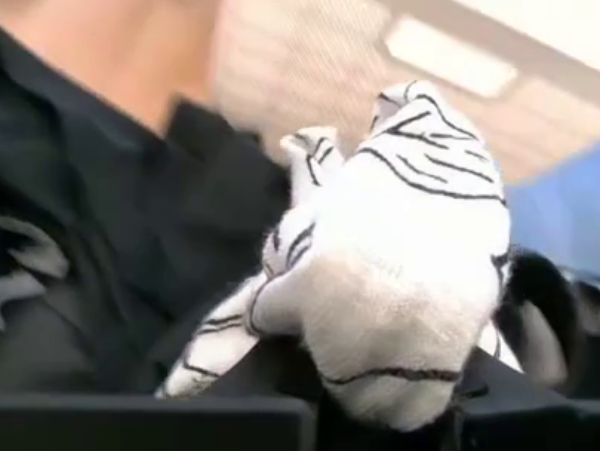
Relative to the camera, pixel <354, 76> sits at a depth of 32.0 cm.
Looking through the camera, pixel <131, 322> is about 25.5 cm away.
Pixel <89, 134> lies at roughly 30.3 cm from the camera.
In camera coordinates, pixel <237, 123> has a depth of 39.0 cm.
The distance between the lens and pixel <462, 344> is 6.3 cm.
